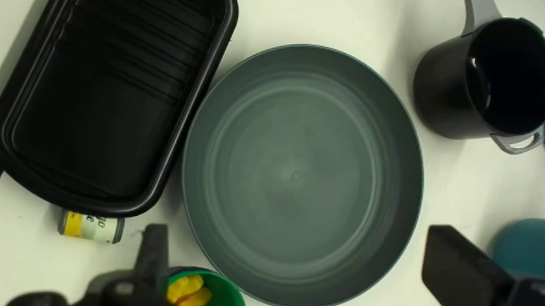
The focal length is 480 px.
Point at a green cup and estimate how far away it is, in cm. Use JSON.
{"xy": [231, 305], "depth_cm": 38.9}
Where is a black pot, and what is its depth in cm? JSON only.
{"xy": [486, 81], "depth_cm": 54.4}
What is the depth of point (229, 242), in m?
0.461
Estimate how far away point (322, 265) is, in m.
0.484
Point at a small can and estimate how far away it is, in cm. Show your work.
Position in the image: (92, 227)
Edge pixels: (59, 222), (122, 232)
Size in the image = √((122 − 59)² + (232 − 222)²) = 64 px
Actual size ≈ 5.4 cm
Distance from the camera = focal length × actual size ÷ size in the image = 480 × 5.4 ÷ 64 = 40.5 cm
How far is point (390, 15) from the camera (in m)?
0.522
